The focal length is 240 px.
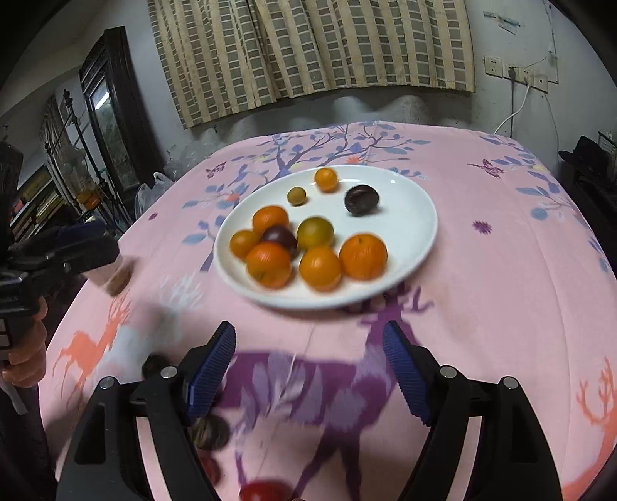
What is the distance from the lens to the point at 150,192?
3.421 feet

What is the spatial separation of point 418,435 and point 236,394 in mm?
144

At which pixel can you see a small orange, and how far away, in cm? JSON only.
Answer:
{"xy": [325, 179], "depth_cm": 31.9}

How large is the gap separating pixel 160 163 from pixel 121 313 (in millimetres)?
1517

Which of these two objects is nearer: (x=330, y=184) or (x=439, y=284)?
(x=439, y=284)

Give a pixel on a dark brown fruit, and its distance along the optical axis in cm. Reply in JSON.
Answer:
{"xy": [361, 199], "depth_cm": 26.8}

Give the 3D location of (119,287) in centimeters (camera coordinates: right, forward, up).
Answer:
(-31.7, 29.9, -4.2)

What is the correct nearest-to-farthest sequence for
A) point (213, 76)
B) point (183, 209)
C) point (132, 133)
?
point (183, 209) → point (213, 76) → point (132, 133)

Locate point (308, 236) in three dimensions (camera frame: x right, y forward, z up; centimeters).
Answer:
(-0.1, 23.6, 2.6)

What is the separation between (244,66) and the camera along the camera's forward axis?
688 millimetres

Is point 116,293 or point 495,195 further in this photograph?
point 116,293

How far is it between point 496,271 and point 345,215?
0.624 feet

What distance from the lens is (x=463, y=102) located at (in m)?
0.649

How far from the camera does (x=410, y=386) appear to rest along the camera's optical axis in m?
0.077

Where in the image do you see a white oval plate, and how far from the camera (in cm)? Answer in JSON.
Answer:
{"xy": [420, 215], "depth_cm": 24.0}

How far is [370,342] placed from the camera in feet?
0.580

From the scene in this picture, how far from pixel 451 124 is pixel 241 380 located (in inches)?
43.40

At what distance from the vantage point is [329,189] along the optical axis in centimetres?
32.7

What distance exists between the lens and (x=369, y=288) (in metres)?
0.172

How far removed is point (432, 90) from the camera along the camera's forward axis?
2.209ft
